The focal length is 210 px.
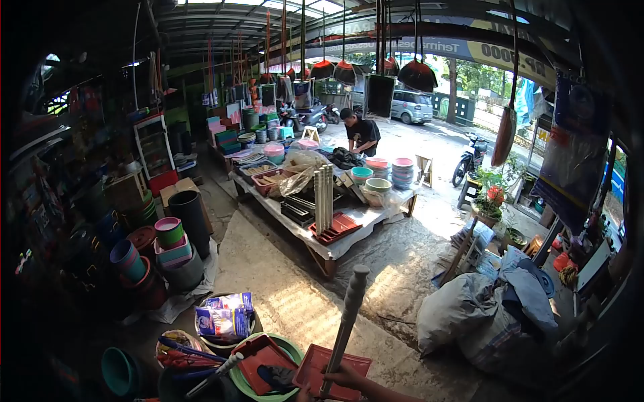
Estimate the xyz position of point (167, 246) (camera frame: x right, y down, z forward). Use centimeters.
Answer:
(-117.3, 32.6, 120.6)

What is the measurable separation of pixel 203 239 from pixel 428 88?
89.46 inches

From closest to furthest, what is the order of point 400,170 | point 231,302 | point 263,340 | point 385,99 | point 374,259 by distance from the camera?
point 263,340 < point 231,302 < point 385,99 < point 374,259 < point 400,170

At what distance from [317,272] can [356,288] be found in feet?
4.956

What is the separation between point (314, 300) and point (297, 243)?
2.323 ft

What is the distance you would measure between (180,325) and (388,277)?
5.705 ft

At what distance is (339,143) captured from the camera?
3189 mm

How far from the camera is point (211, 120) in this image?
3322mm

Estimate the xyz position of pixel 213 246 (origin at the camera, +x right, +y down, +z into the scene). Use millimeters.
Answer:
(-1119, 439, 1855)

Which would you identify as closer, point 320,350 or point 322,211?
point 320,350

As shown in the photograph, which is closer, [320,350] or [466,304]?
[320,350]

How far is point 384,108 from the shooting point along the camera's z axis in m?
1.139

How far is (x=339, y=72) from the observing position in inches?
73.87

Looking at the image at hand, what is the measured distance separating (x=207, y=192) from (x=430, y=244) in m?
3.063

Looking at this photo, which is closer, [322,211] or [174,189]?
[322,211]

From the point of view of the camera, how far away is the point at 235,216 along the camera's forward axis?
240.4cm

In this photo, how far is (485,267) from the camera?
1505 mm

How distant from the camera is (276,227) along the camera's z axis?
2.291m

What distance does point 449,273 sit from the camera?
1.523m

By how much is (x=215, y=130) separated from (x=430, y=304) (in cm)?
405.1

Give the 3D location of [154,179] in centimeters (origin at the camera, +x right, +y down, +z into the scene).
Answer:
(-255.3, -36.1, 234.1)

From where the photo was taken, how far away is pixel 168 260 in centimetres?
121.7

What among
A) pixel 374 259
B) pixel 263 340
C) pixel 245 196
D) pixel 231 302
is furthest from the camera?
pixel 245 196
